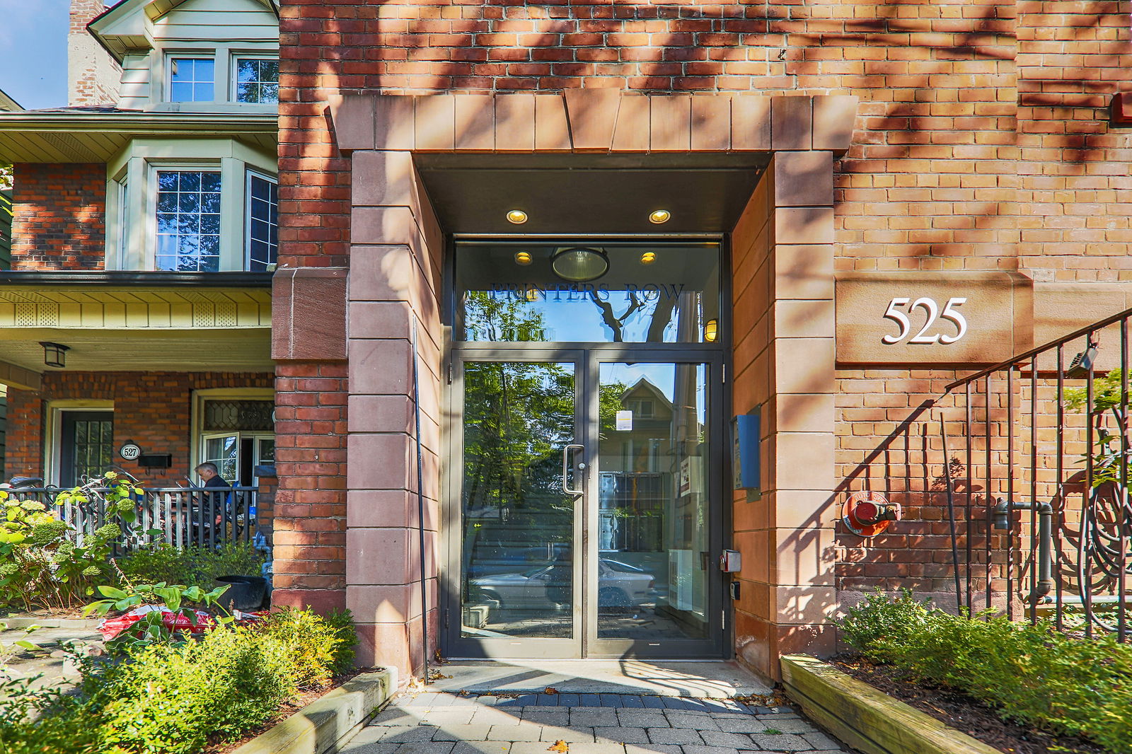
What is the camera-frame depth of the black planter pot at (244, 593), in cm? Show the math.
Edge pixels: (215, 584), (267, 584)
Physical size across the view ≈ 34.1 cm
Size in pixels = 267 − 215 = 52 px
Focal length ≈ 710 px
Depth = focal length × physical size / size in pixels = 710 × 34.1 / 52 = 465.6 cm
